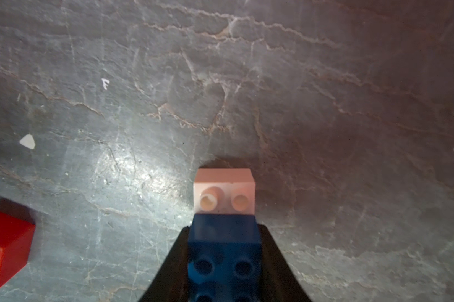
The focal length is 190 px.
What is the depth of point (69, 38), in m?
0.10
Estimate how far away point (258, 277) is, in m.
0.08
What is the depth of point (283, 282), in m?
0.06
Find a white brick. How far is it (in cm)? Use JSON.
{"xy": [224, 188], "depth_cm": 9.5}
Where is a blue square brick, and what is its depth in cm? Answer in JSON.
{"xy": [224, 251], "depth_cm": 7.9}
